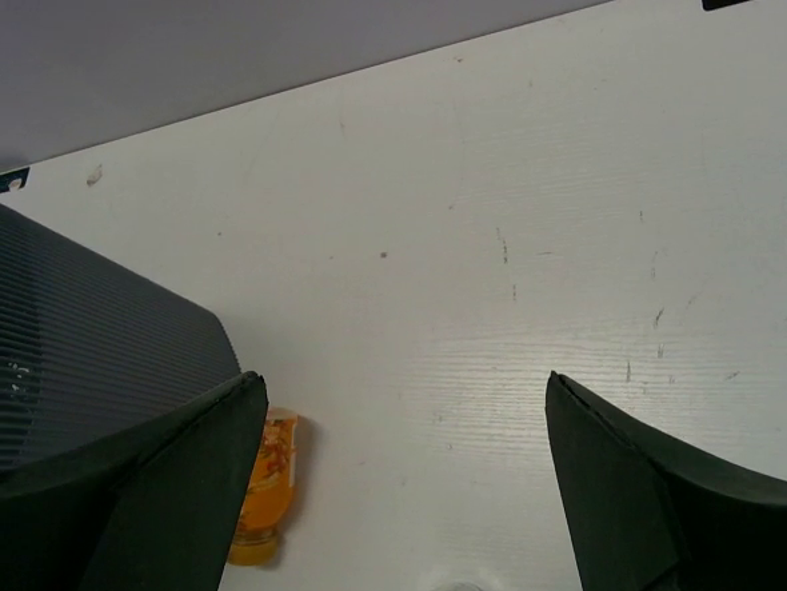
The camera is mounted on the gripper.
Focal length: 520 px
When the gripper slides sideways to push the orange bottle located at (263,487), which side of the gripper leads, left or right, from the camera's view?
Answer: left
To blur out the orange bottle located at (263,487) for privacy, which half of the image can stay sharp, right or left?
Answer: right
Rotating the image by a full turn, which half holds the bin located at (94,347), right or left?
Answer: left
